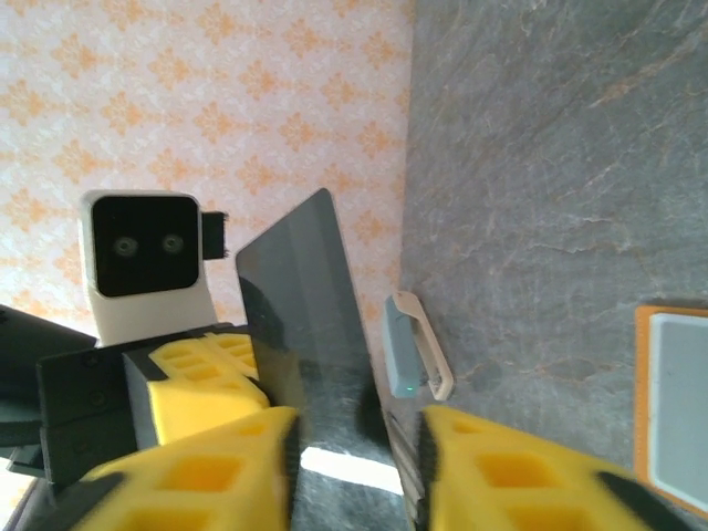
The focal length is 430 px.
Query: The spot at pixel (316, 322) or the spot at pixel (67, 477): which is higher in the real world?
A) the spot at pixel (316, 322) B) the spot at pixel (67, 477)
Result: B
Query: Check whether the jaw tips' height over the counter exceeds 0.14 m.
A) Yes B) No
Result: A
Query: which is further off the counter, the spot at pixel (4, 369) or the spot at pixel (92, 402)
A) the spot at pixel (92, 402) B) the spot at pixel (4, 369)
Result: B
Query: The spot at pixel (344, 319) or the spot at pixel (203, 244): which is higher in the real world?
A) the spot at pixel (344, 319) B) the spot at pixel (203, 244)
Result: B
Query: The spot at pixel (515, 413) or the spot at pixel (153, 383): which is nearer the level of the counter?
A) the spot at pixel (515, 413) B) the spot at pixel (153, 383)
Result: A
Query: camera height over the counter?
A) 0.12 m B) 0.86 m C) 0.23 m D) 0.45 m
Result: C
